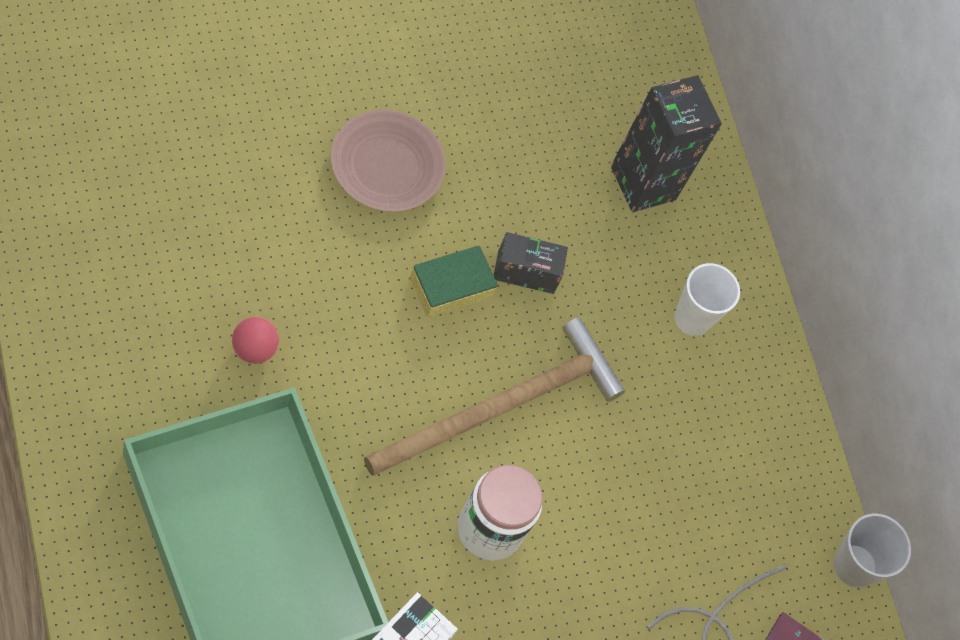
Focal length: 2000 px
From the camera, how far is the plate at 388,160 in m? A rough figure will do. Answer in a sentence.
The depth is 2.6 m.
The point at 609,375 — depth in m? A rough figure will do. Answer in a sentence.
The point at 609,375 sits about 2.5 m away.
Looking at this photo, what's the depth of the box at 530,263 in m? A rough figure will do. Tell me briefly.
Close to 2.5 m.
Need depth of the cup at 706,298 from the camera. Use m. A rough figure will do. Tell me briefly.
Roughly 2.6 m from the viewpoint.
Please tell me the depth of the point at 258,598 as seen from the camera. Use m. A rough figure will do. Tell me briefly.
2.3 m from the camera.
